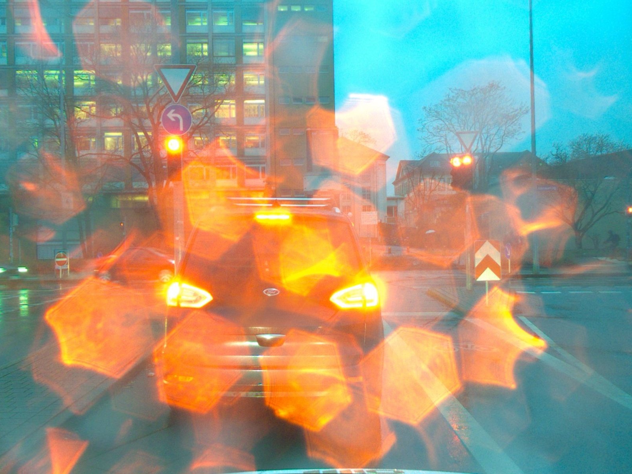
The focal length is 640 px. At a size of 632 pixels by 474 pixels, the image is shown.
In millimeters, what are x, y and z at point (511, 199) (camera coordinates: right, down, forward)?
(3794, -689, 12321)

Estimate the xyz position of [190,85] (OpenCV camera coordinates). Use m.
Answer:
(-2.45, -2.83, 12.52)

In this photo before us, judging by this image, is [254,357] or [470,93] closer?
[254,357]

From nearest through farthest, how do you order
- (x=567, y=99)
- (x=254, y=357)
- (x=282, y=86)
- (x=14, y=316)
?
(x=254, y=357), (x=567, y=99), (x=282, y=86), (x=14, y=316)

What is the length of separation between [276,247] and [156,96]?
8.58 meters

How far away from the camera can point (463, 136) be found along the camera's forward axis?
50.8 feet

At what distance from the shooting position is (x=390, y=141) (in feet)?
51.7

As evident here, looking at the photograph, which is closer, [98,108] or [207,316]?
[207,316]

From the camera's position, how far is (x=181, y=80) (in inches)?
493

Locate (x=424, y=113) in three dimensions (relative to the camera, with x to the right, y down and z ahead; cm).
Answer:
(264, -288, 1553)

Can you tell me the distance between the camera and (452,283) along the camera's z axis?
1257 cm

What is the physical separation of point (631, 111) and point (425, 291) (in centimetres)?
492

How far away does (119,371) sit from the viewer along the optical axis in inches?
264

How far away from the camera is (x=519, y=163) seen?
1522 centimetres

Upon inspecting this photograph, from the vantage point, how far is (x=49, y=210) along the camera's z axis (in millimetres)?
29772

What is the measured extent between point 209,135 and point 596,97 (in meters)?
7.38

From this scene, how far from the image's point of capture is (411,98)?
15543 millimetres

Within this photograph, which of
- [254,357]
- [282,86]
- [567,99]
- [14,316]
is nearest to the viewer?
[254,357]

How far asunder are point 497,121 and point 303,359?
39.2ft

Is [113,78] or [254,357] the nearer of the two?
[254,357]

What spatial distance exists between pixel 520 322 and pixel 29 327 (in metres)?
22.6

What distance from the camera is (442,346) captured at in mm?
12437

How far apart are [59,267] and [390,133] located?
18.6m
